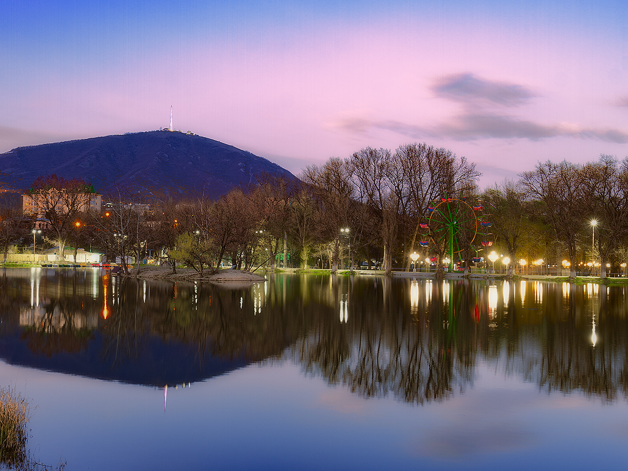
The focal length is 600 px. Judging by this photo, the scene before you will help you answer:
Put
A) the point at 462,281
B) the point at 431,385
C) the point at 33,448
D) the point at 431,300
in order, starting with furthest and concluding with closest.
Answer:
the point at 462,281
the point at 431,300
the point at 431,385
the point at 33,448

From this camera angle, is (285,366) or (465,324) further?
(465,324)

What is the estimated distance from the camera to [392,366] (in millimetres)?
17150

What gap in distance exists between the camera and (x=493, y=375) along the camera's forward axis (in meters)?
16.4

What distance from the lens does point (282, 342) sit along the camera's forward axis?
21316 millimetres

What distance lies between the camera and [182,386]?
14802mm

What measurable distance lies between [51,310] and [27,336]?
802cm

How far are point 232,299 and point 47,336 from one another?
16.2 metres

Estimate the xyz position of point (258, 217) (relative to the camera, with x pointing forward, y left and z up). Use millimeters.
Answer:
(78645, 7305, 2338)

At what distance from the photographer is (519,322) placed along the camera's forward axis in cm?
2761

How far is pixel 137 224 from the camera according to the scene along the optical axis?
2679 inches

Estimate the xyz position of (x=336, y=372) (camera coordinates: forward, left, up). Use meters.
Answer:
(16.52, -0.61, -3.76)

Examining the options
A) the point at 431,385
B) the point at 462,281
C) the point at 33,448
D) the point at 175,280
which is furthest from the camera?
the point at 462,281

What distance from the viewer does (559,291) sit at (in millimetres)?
51178

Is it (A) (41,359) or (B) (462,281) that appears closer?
(A) (41,359)

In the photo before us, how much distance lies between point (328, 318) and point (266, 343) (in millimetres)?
7477

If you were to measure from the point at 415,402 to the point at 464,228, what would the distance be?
226 feet

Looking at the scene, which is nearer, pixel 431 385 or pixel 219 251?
pixel 431 385

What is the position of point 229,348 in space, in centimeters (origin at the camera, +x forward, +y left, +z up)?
(1992, 282, -375)

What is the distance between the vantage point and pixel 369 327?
25222 millimetres

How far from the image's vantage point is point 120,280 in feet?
190

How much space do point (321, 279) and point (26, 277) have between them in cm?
3165

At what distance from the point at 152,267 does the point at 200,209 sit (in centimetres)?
936
